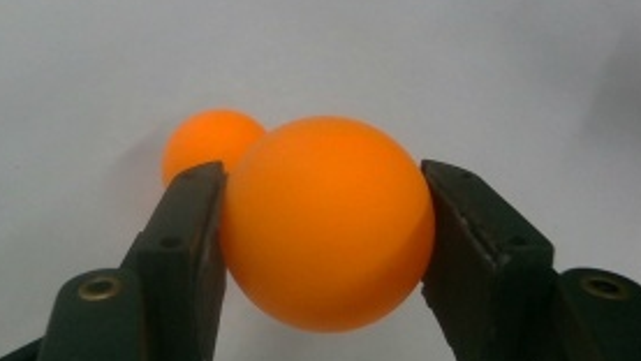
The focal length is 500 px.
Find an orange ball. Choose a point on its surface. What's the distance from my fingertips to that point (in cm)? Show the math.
Where the fingertips would meet: at (316, 204), depth ≈ 11.4 cm
Orange ball: at (216, 133), depth ≈ 15.8 cm
Ahead = object depth − fingertip depth = 15.8 − 11.4 = 4.4 cm
Right of the fingertips ≈ -2.8 cm
Down from the fingertips ≈ -2.0 cm
Total distance = √(ahead² + right² + down²) = √(4.4² + (-2.8)² + (-2.0)²) = 5.6 cm
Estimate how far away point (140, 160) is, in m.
0.191
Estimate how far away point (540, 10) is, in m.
0.317
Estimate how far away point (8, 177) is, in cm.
17.5
